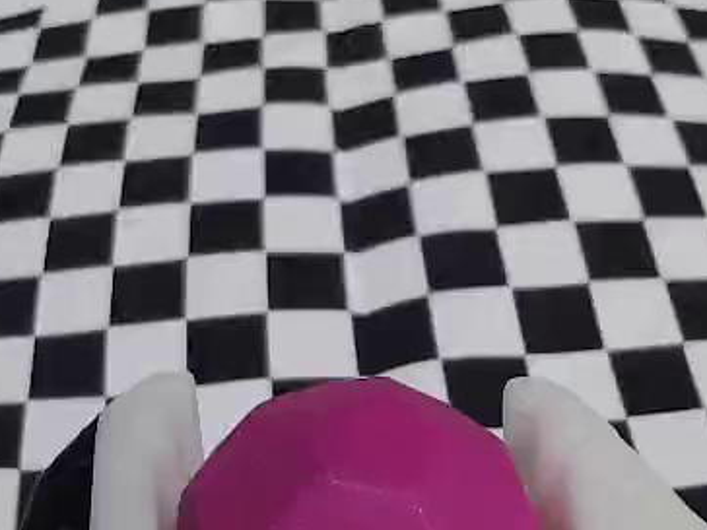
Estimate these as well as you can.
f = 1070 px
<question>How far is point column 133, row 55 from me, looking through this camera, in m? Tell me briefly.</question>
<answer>Point column 133, row 55 is at a depth of 0.343 m.</answer>
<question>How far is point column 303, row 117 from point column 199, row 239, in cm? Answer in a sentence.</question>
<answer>The direct distance between point column 303, row 117 and point column 199, row 239 works out to 5.7 cm.</answer>
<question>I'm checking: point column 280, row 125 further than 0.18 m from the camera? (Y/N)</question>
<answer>Y</answer>
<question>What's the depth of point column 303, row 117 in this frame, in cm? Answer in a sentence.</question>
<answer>Measured from the camera, point column 303, row 117 is 31.4 cm away.</answer>
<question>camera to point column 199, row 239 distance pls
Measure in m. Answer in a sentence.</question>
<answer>From the viewpoint of this photo, point column 199, row 239 is 0.279 m away.</answer>
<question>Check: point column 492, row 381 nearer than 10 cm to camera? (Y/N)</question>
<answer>N</answer>
